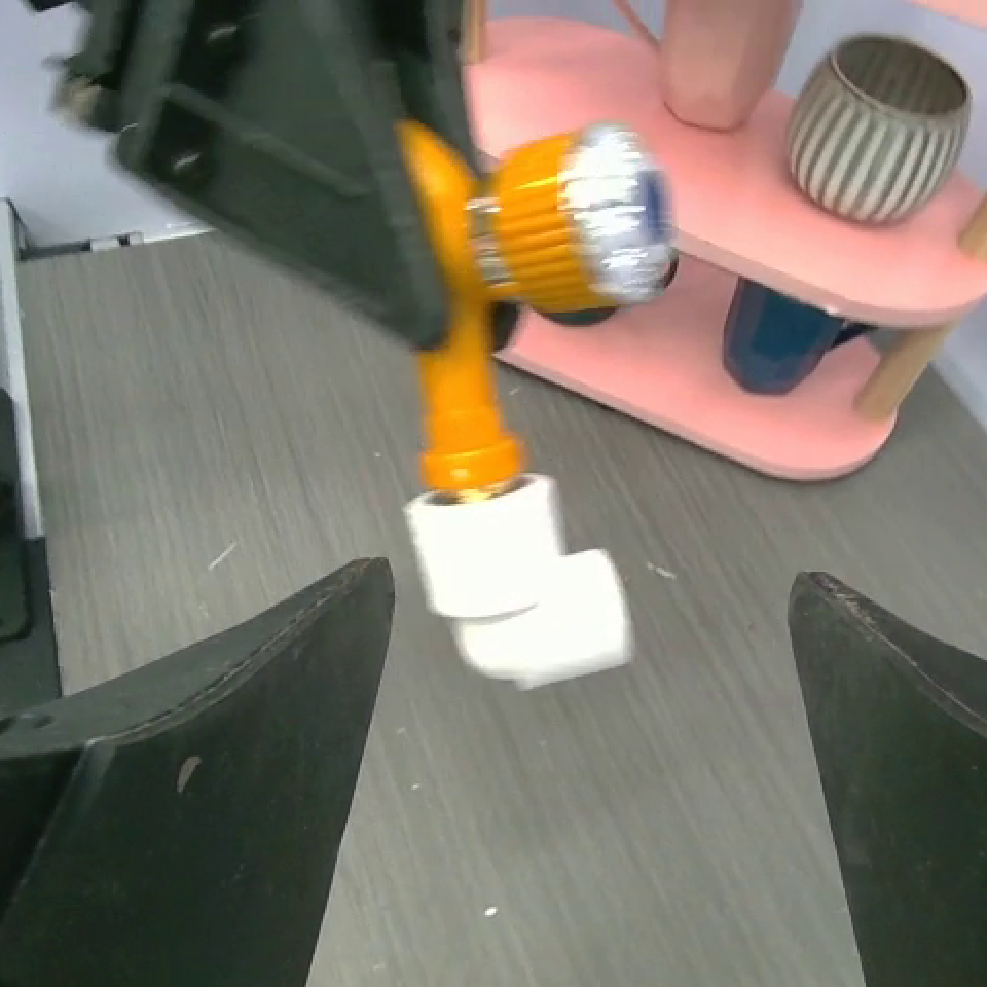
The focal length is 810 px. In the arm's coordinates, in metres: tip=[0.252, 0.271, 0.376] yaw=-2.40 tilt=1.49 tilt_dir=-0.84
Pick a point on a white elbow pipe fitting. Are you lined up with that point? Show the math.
White elbow pipe fitting: at (537, 611)
Going straight down, the gripper lands at: (500, 898)
Error right in the picture ≈ -0.005 m (as if seen from straight overhead; perspective puts the point's pixel right of the landing spot)
Error up in the picture ≈ 0.021 m
Picture right, in the arm's axes = (cos(yaw), sin(yaw)) = (cos(-2.40), sin(-2.40)) = (-0.737, -0.675)
Picture up, in the arm's axes = (-sin(yaw), cos(yaw)) = (0.675, -0.737)
Move = error right × picture right + error up × picture up = -0.005 × (-0.737, -0.675) + 0.021 × (0.675, -0.737) = (0.018, -0.012) m
New position = tip + move = (0.252, 0.271) + (0.018, -0.012) = (0.270, 0.259) m
Length of the move = √(0.018² + (-0.012)²) = 0.022 m
Lined up (within 0.02 m)? 0.022 ≥ 0.02, so no
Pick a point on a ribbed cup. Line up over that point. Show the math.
Ribbed cup: at (879, 118)
Going straight down, the gripper lands at: (500, 898)
Error right in the picture ≈ 0.165 m
Error up in the picture ≈ 0.343 m
Picture right, in the arm's axes = (cos(yaw), sin(yaw)) = (cos(-2.40), sin(-2.40)) = (-0.737, -0.675)
Picture up, in the arm's axes = (-sin(yaw), cos(yaw)) = (0.675, -0.737)
Move = error right × picture right + error up × picture up = 0.165 × (-0.737, -0.675) + 0.343 × (0.675, -0.737) = (0.110, -0.364) m
New position = tip + move = (0.252, 0.271) + (0.110, -0.364) = (0.362, -0.093) m
Length of the move = √(0.110² + (-0.364)²) = 0.380 m
Lined up already (within 0.02 m)? 0.380 ≥ 0.02, so no
